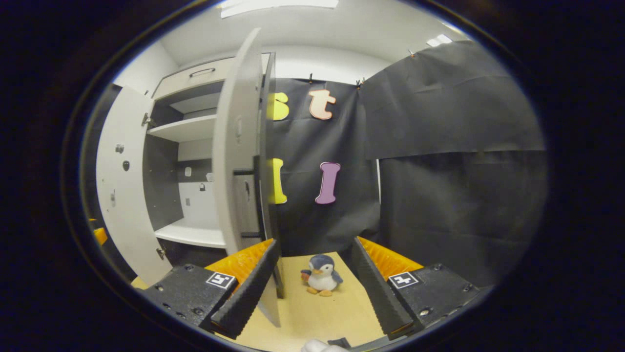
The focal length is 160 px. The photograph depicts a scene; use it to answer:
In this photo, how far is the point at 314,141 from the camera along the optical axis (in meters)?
0.926

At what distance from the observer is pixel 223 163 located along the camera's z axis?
15.3 centimetres

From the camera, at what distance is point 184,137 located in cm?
48.6

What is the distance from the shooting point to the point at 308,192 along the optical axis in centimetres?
92.1

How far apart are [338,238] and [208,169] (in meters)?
0.887

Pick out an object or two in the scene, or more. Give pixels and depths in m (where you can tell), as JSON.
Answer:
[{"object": "tabletop", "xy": [322, 313]}, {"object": "small penguin plush", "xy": [321, 281], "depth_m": 0.484}]

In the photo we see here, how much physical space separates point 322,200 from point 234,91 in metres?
0.838

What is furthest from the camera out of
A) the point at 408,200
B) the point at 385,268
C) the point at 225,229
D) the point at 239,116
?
the point at 408,200

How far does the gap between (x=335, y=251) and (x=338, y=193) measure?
1.494ft

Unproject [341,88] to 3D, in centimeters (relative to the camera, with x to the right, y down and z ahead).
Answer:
(20.4, -75.3, 94.8)

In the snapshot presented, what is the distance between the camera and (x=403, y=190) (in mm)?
699

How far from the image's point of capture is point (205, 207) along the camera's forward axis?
583mm

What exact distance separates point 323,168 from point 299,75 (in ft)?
2.665

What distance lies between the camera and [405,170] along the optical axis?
683 mm

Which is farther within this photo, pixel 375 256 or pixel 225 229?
pixel 225 229

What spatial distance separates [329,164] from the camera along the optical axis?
3.060 feet

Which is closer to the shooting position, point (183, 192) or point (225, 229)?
point (225, 229)

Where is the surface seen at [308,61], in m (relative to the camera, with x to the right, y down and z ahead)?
(-0.038, -1.079, 0.915)
